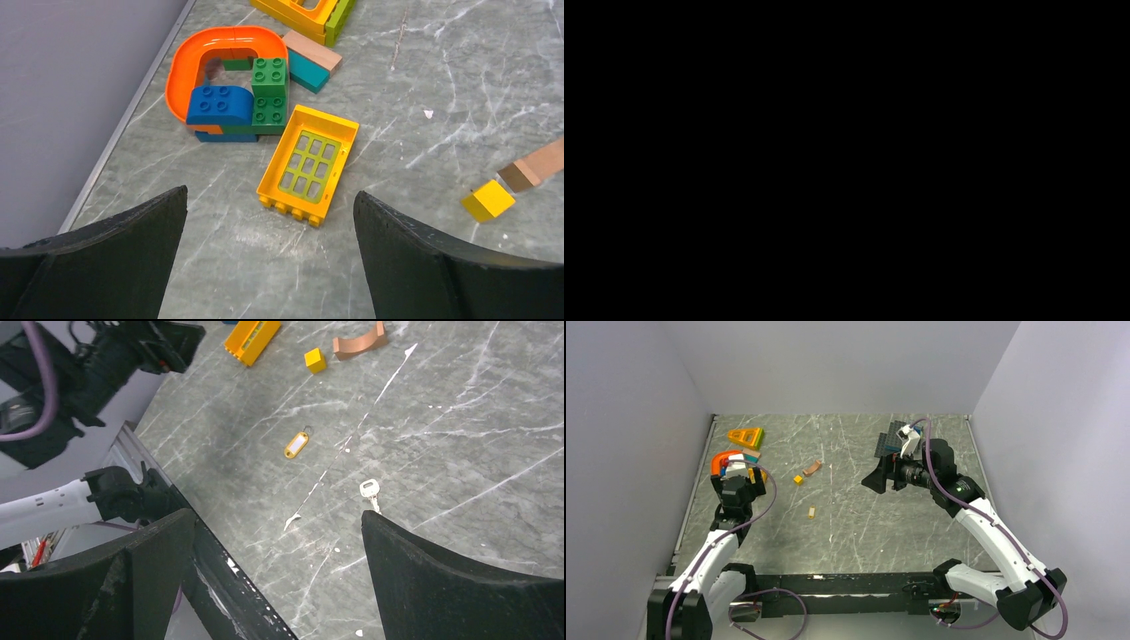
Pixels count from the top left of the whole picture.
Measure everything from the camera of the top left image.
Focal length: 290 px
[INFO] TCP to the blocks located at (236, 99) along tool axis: 0.13 m
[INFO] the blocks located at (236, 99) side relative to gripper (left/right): left
